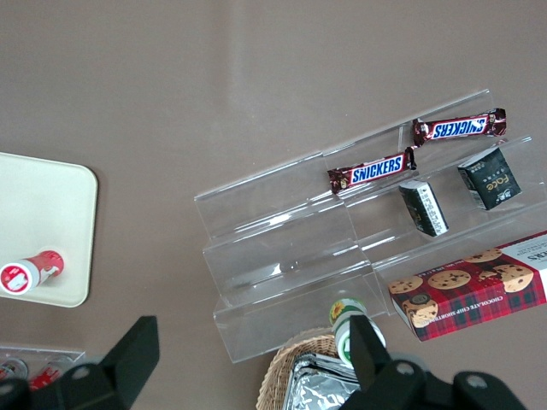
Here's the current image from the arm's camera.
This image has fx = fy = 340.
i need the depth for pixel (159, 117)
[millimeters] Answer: 569 mm.
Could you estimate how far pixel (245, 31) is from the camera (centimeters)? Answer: 55.2 cm.
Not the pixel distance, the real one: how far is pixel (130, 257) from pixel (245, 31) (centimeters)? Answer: 43.2 cm.
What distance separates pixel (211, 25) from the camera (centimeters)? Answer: 55.2 cm.
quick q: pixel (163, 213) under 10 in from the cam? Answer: No.
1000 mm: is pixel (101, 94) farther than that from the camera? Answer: No.
